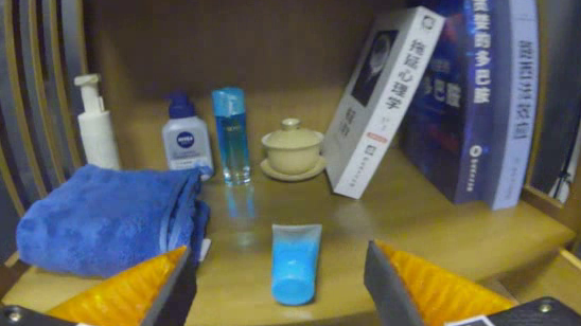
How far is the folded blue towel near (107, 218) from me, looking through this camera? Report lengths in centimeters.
Its depth is about 26.3 centimeters.
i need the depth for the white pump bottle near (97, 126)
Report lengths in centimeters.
It's 38.4 centimeters away.
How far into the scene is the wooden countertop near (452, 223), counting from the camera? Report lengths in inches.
12.7 inches from the camera.
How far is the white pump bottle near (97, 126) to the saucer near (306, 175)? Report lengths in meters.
Roughly 0.276 meters in a straight line.
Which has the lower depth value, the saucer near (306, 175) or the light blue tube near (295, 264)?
The light blue tube, I think.
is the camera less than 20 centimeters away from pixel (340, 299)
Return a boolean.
False
